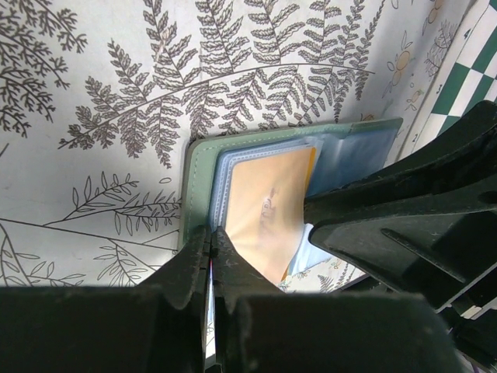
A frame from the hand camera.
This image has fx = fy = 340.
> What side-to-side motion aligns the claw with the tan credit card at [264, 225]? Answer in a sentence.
The lateral move that lines the hand up with the tan credit card at [264, 225] is 1.1 in right.
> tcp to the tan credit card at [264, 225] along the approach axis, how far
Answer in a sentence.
For the fingertips to be even with the tan credit card at [264, 225], the arm must advance 0.5 in.
